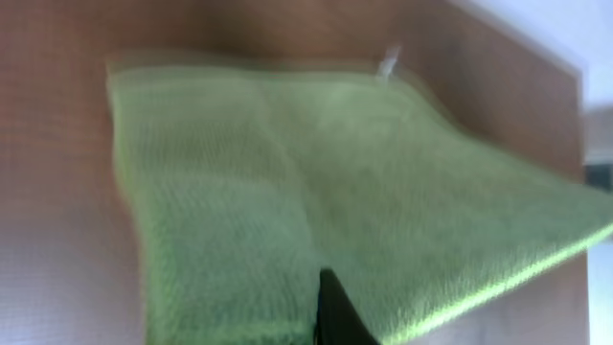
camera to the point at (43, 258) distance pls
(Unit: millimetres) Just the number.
210

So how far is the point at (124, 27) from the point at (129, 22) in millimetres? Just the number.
6

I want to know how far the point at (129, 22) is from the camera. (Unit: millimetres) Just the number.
237

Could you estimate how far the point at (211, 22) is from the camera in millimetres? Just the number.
270

